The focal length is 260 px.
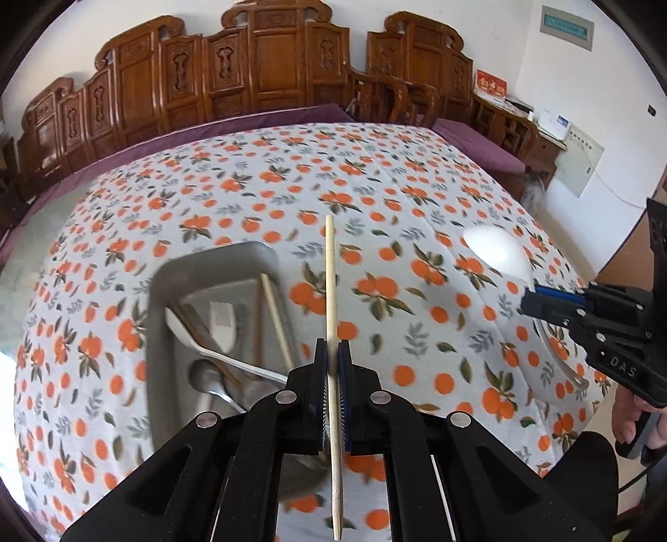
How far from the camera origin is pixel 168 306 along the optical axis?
0.213 metres

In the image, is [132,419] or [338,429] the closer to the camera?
[338,429]

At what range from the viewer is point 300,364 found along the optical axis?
21.4 centimetres

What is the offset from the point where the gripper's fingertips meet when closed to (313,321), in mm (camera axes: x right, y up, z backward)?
(-18, -1, -111)

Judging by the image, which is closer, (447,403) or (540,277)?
(447,403)

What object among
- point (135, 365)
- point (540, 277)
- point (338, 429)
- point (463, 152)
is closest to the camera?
point (338, 429)

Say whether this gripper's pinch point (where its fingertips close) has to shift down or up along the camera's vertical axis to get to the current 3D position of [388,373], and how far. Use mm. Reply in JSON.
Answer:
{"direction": "down", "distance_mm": 45}

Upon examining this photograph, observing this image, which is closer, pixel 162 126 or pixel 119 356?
pixel 119 356

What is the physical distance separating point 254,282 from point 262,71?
117.4cm

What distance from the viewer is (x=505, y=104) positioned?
3.626ft

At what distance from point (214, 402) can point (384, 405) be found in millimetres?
171

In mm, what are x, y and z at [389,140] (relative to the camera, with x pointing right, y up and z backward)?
(134, 342, -535)

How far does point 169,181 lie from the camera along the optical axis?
1.277ft

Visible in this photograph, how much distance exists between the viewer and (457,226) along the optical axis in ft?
1.154

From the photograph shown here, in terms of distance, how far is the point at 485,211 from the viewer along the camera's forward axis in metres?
0.391

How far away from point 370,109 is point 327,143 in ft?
1.746

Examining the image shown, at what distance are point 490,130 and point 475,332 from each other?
1434 mm

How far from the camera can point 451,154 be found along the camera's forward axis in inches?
21.24

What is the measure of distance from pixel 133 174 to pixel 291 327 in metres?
0.544

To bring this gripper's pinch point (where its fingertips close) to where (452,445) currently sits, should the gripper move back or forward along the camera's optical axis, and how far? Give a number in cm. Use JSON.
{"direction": "back", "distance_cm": 7.4}

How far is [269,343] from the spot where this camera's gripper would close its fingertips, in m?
0.110

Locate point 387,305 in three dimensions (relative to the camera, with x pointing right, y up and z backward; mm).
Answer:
(55, -22, -258)

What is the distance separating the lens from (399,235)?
32.4 centimetres

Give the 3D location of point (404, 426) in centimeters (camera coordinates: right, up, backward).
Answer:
(2.1, -4.2, -6.5)

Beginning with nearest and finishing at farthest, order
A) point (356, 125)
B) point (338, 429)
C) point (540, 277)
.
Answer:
point (338, 429)
point (540, 277)
point (356, 125)

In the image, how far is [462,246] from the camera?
0.326m

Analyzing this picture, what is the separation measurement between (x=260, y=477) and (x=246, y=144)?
58.7 centimetres
